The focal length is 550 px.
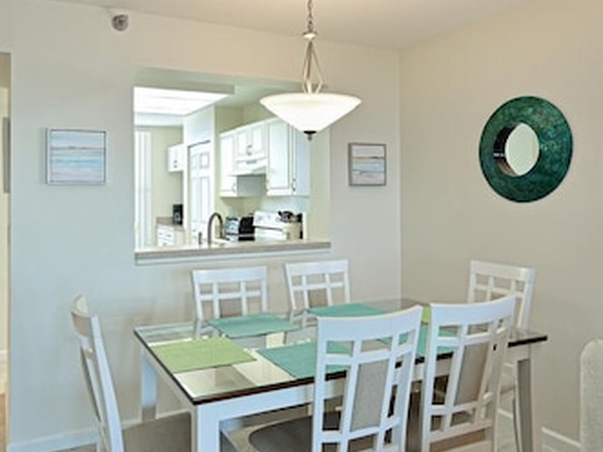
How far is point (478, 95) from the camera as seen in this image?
11.2 feet

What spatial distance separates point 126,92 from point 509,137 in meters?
2.26

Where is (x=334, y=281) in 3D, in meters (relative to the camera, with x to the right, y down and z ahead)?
(0.20, 0.33, 3.38)

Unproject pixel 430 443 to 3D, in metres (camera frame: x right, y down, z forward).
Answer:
(0.46, 0.78, 2.05)

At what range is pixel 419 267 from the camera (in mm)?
3940

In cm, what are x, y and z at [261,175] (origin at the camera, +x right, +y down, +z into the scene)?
(-40, -50, 537)

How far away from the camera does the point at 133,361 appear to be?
3.24 meters

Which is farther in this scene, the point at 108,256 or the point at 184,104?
the point at 184,104

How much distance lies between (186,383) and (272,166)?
3.14 metres

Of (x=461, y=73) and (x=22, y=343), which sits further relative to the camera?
(x=461, y=73)

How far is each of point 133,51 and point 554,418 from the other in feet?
10.2

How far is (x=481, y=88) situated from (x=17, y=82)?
8.75 feet

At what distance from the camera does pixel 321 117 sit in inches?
94.4

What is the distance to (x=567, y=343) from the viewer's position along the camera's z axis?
2.98m

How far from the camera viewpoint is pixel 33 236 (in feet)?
9.64

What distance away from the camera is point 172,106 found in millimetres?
5894

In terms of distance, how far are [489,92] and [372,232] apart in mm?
1256

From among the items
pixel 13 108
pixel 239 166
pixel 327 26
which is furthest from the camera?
pixel 239 166

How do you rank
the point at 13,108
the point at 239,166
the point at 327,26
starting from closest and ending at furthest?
the point at 13,108, the point at 327,26, the point at 239,166

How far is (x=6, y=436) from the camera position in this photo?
3.10 meters

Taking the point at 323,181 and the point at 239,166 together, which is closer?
the point at 323,181

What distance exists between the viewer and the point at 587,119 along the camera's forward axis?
9.24ft

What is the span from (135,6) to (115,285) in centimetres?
158
